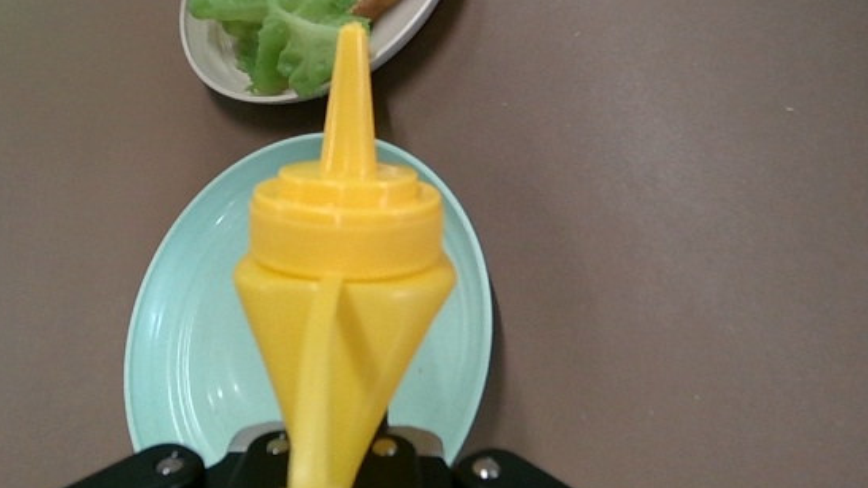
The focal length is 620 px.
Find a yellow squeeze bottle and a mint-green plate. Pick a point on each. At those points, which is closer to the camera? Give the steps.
Yellow squeeze bottle: at (346, 273), depth ≈ 11.0 cm
Mint-green plate: at (199, 387), depth ≈ 31.7 cm
Depths: 11.0 < 31.7
Closer: yellow squeeze bottle
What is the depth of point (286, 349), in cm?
11.2
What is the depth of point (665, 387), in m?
0.237
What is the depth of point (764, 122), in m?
0.259
